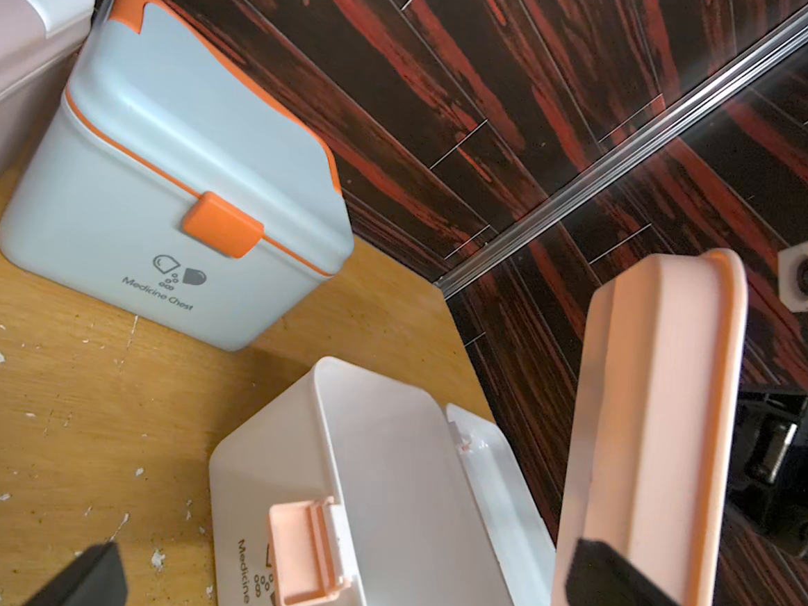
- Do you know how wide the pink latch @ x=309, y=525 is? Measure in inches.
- About 1.5 in, judging by the image.
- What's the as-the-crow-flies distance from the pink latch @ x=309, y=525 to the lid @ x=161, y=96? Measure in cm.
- Around 24.1 cm, point to point.
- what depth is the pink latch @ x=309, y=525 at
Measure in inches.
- It's roughly 9.7 in from the lens.
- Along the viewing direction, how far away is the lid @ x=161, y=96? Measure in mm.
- It's 273 mm away.
